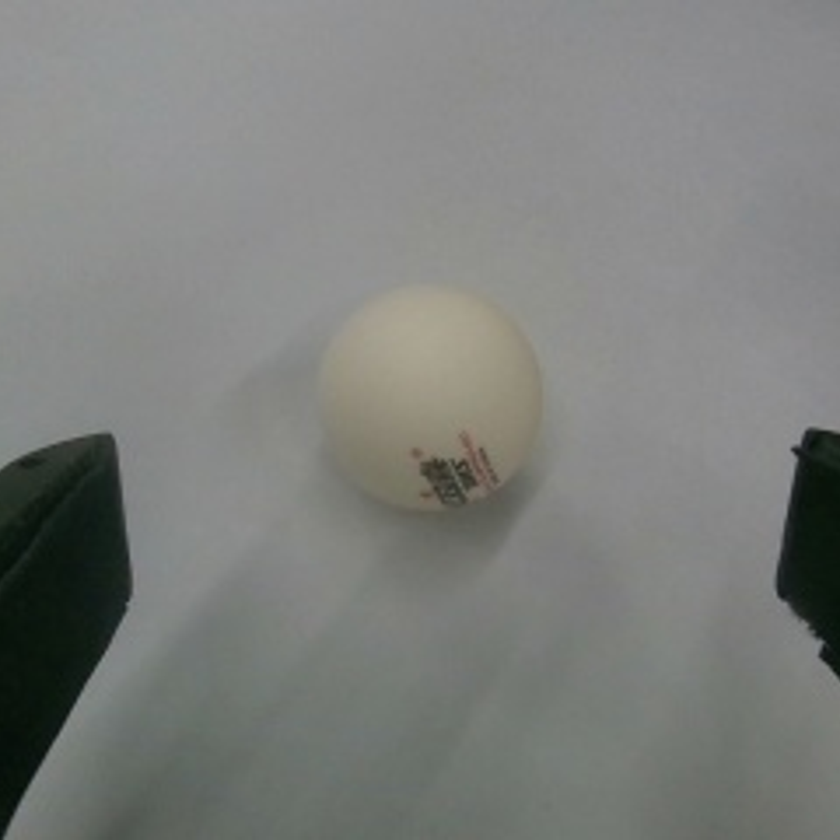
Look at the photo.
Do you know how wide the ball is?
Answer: Somewhere near 3.7 cm.
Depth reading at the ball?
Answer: Somewhere near 11.9 cm.
